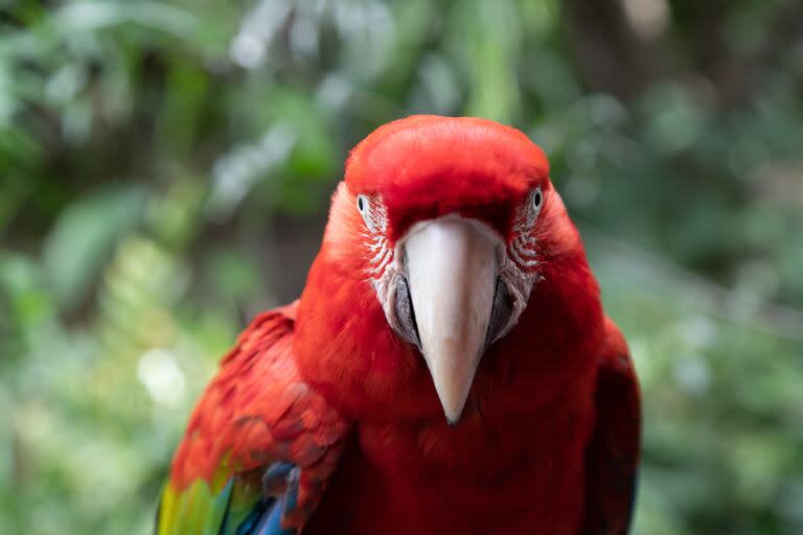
Operator: Guess how far the blurred leaf @ (88, 239) is from the lens. No need to be exact.
Robot: 125 centimeters
